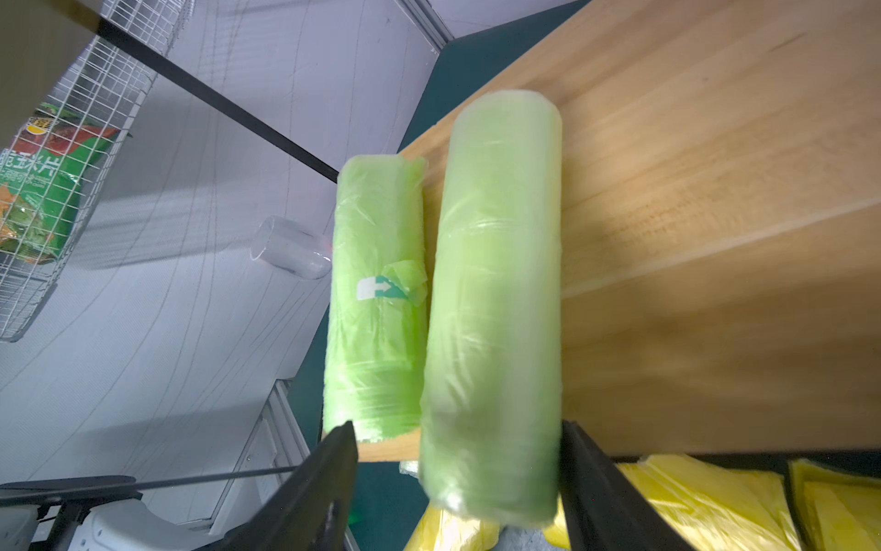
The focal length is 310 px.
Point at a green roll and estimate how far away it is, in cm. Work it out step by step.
Position in the image: (493, 387)
Edges: (487, 519), (502, 91)
Size in pixels = sqrt((502 - 487)**2 + (519 - 91)**2) = 428 px
True size ~ 13.8 cm
Distance = focal length * true size / size in pixels = 310 * 13.8 / 428 = 10.0 cm
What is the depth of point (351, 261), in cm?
15.5
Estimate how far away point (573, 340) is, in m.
0.12
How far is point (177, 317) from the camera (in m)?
0.50
